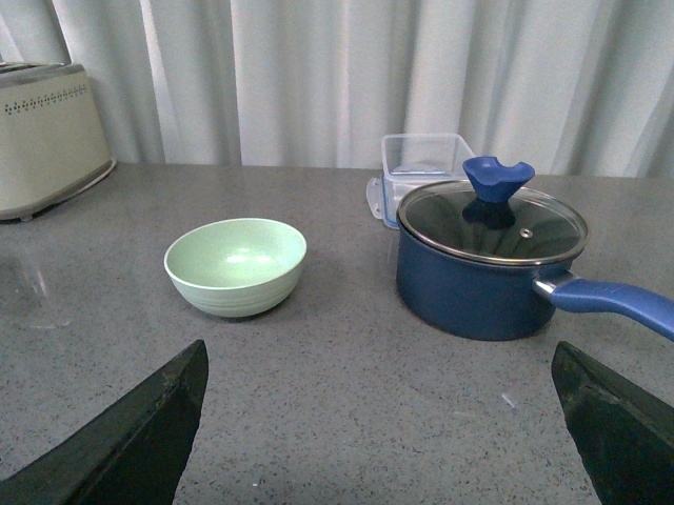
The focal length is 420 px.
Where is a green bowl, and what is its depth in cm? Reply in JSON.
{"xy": [233, 267], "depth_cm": 45.9}
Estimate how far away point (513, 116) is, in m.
0.705
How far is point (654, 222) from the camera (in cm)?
58.7
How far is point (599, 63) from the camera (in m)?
0.679
